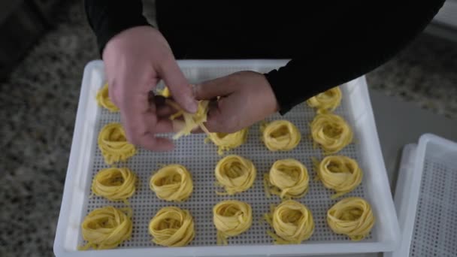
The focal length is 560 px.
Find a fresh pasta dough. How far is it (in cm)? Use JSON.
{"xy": [107, 228], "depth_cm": 96.4}
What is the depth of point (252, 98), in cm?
83.0
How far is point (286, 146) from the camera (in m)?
1.051
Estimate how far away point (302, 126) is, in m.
1.100
